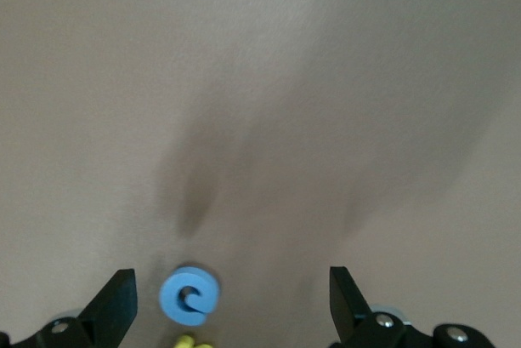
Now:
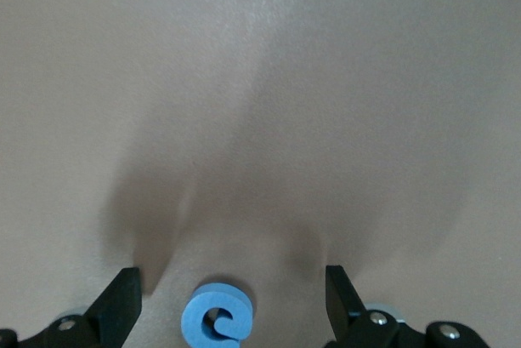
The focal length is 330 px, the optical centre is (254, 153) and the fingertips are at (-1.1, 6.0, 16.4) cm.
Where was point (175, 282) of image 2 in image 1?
[158, 262]
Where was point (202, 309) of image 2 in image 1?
[178, 286]
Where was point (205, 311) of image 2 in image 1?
[180, 288]
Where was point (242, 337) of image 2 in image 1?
[207, 311]
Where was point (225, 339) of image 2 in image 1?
[193, 311]
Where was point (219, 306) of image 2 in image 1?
[191, 285]
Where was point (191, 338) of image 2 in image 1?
[167, 308]
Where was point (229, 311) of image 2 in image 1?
[198, 290]
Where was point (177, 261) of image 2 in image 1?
[161, 246]
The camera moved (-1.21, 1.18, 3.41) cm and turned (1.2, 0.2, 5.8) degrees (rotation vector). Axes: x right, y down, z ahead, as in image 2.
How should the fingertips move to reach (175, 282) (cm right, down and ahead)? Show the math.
Same point in image 1: (158, 262)
Lens distortion: small
Without the rotation = (158, 262) rotated by (-1.2, -0.2, -5.8) degrees = (168, 279)
Shift in x = 168 - 175 = -7 px, too small to triangulate
Estimated depth: about 15.2 cm
Right of the camera = (x - centre x) * depth / focal length = (175 - 254) * 15.2 / 330 = -3.6 cm
Down from the camera = (y - centre y) * depth / focal length = (282 - 153) * 15.2 / 330 = 5.9 cm
From the fingertips = (right, down, depth) - fingertips = (-3.6, 5.9, 15.2) - (-1.1, 6.0, 16.4) = (-2.5, -0.1, -1.2) cm
If I closed now, would that point be between the fingertips? maybe
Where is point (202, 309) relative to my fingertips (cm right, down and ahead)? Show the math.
Same point in image 1: (178, 286)
Lens distortion: small
Without the rotation = (178, 286) rotated by (-1.2, -0.2, -5.8) degrees = (190, 301)
Shift in x = 190 - 202 = -12 px
Pixels from centre = 190 - 254 = -64 px
Depth = (focal length * move right - pixels from centre * move ahead) / shift = (330 * (-1.21) - (-64) * 3.41) / (-12) = (-399.3 - (-218.24)) / (-12) = -181.06 / (-12) = 15.1 cm
Right of the camera = (x - centre x) * depth / focal length = (202 - 254) * 15.1 / 330 = -2.4 cm
Down from the camera = (y - centre y) * depth / focal length = (309 - 153) * 15.1 / 330 = 7.1 cm
From the fingertips = (right, down, depth) - fingertips = (-2.4, 7.1, 15.1) - (-1.1, 6.0, 16.4) = (-1.3, 1.1, -1.3) cm
If I closed now, would that point be between the fingertips? maybe
